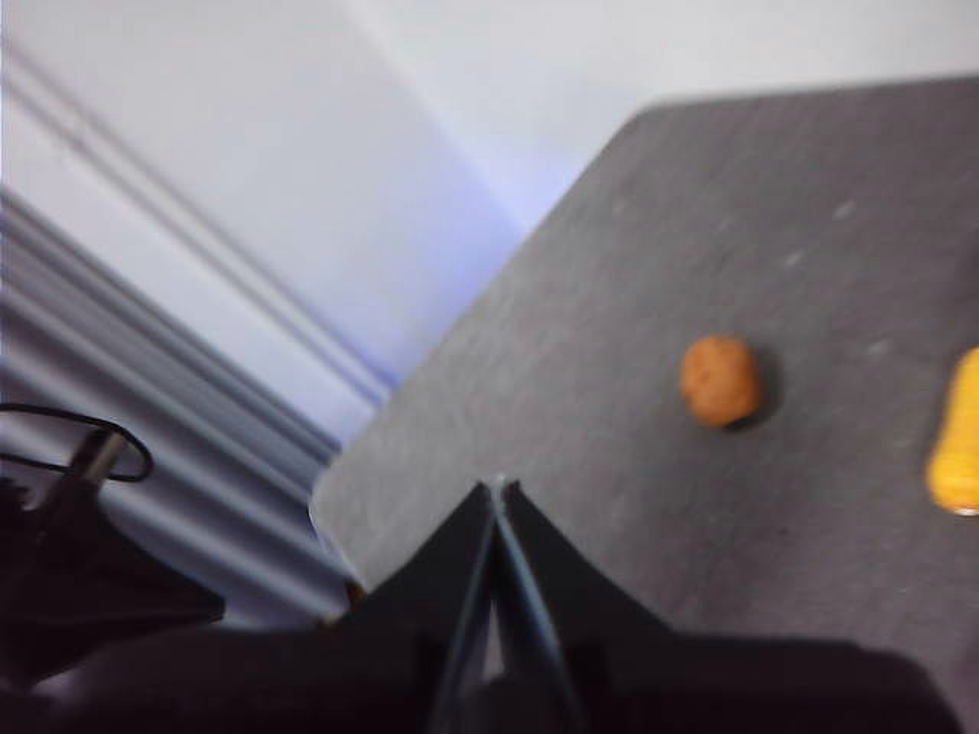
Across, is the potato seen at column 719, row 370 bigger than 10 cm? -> No.
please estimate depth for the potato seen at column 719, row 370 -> Roughly 56.6 cm.
